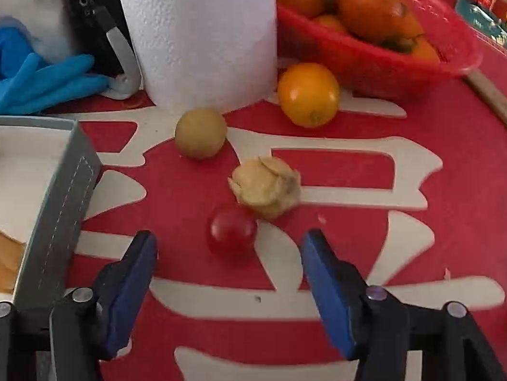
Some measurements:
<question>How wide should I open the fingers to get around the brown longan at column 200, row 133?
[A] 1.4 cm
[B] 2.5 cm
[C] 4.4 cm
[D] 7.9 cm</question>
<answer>[B] 2.5 cm</answer>
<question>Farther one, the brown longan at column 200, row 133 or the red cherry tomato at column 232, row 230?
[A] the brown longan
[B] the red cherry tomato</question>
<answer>[A] the brown longan</answer>
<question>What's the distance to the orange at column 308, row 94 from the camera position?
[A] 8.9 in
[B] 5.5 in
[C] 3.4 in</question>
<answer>[B] 5.5 in</answer>
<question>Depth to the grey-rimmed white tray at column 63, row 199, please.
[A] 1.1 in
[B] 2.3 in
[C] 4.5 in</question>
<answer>[C] 4.5 in</answer>
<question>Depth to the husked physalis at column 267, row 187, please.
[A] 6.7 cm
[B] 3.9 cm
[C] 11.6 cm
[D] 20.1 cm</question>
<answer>[C] 11.6 cm</answer>
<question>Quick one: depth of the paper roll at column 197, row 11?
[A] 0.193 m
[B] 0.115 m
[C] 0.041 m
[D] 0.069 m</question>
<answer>[B] 0.115 m</answer>
